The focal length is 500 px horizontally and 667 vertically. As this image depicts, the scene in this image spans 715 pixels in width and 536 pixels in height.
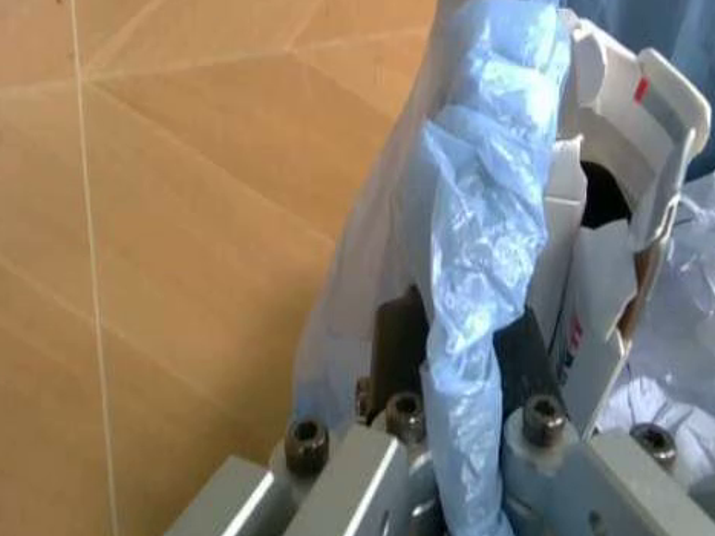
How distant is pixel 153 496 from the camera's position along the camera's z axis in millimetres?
366

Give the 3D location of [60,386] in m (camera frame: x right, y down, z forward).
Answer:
(-0.220, 0.067, 0.389)

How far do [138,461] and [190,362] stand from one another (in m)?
0.07

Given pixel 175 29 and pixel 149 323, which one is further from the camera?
pixel 175 29

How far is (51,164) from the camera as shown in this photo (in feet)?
1.52

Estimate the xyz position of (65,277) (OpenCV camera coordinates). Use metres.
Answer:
(-0.234, 0.006, 0.423)

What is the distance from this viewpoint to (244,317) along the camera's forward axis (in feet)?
1.40

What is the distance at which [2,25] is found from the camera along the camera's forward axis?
516 mm

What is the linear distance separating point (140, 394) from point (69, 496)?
6.7 centimetres

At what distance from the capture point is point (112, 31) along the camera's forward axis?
52.9cm

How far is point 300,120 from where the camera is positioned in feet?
1.68

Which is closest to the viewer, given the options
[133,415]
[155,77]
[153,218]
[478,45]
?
[478,45]

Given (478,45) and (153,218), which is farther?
(153,218)

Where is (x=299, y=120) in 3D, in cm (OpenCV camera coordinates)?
(-5.6, -11.1, 51.2)

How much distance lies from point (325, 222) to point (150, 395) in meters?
0.18

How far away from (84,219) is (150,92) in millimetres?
118

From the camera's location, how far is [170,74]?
516 millimetres

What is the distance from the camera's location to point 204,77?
52.0 cm

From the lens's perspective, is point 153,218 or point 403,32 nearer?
point 153,218

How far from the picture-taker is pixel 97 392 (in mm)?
390

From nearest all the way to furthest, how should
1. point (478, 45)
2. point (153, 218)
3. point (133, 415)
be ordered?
point (478, 45) → point (133, 415) → point (153, 218)

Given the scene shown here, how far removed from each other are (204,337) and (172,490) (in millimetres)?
92

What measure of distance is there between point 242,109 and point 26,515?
1.017 feet
